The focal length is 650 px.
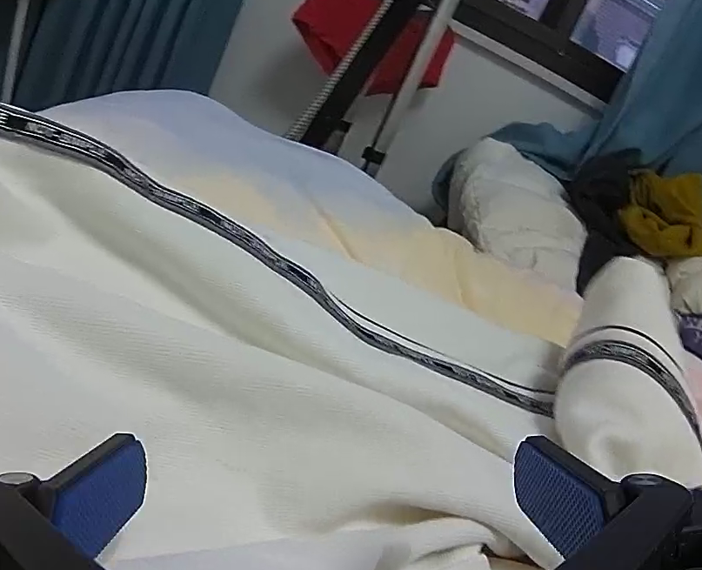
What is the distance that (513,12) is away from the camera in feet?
5.526

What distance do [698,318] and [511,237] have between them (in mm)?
436

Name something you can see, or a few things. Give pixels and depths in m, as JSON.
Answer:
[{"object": "tripod", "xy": [369, 51], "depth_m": 0.945}]

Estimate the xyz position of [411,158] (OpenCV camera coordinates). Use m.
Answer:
(0.164, -0.343, 1.738)

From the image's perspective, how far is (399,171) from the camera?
68.85 inches

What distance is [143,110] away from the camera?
58.0 cm

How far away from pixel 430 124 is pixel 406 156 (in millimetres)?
109

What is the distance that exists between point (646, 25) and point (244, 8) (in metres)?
1.189

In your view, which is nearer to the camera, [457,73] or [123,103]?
[123,103]

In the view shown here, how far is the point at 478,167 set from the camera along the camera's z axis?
4.506 feet

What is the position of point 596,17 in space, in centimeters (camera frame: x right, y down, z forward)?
(73.4, -79.4, 171.8)

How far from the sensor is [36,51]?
5.522 ft

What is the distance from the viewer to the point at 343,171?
0.675 m

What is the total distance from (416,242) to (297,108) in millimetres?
1284

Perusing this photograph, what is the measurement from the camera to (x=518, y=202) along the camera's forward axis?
4.246ft

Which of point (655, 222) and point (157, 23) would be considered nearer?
point (655, 222)

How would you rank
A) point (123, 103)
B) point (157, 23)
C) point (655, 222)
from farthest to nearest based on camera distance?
point (157, 23), point (655, 222), point (123, 103)

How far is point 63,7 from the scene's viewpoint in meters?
1.647
